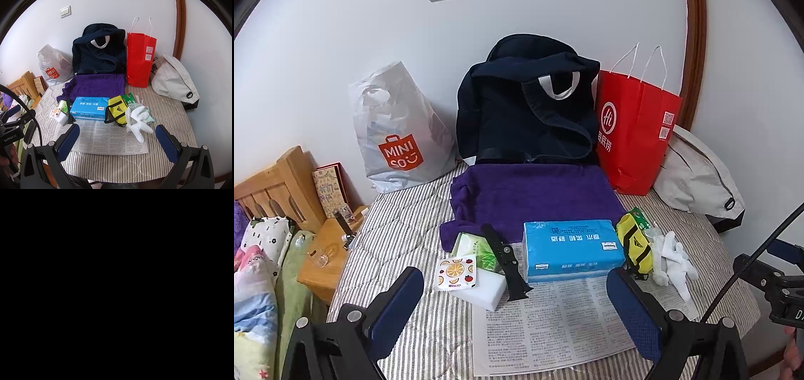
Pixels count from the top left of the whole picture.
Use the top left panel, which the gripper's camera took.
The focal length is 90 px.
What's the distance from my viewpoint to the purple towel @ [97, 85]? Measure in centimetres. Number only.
50.4
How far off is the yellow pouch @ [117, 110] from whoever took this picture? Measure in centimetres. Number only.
33.6
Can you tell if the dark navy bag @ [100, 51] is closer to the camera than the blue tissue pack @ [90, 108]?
no
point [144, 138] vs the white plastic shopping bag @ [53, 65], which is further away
white plastic shopping bag @ [53, 65]
